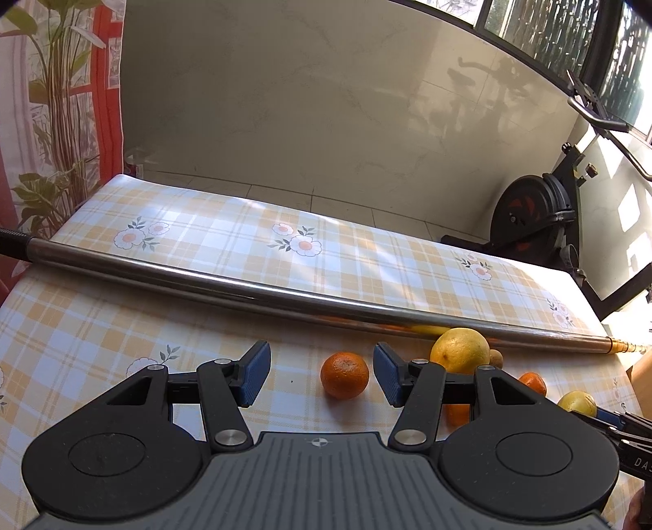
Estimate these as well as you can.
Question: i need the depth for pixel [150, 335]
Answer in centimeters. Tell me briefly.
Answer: Roughly 23.1 cm from the viewpoint.

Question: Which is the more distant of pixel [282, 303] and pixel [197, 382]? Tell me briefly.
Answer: Pixel [282, 303] is the farther one.

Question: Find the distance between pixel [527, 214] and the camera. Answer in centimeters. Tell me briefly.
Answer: Roughly 106.5 cm from the viewpoint.

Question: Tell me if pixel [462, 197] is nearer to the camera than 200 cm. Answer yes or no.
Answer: yes

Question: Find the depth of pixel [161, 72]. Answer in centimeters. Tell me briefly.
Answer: I'd estimate 99.8 cm.

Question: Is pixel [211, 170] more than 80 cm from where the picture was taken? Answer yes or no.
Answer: yes

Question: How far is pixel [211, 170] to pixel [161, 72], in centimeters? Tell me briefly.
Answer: Around 56.0 cm.

